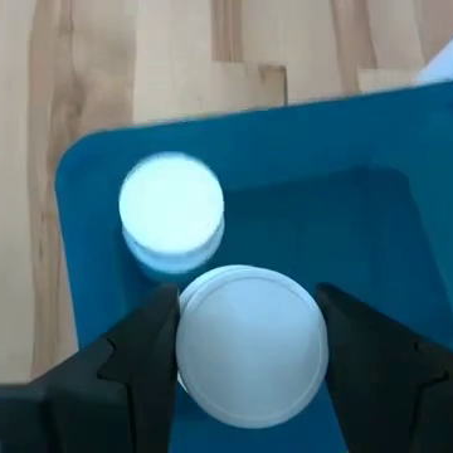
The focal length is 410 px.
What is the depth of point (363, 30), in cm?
25.1
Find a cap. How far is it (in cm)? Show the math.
Pixel: (251, 331)
Edges: (252, 267), (252, 427)
Size in pixels = 427 - 267 = 160 px
True size ≈ 3.4 cm
Depth = focal length * true size / size in pixels = 410 * 3.4 / 160 = 8.7 cm
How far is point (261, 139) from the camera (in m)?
0.173
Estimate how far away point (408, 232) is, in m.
0.221
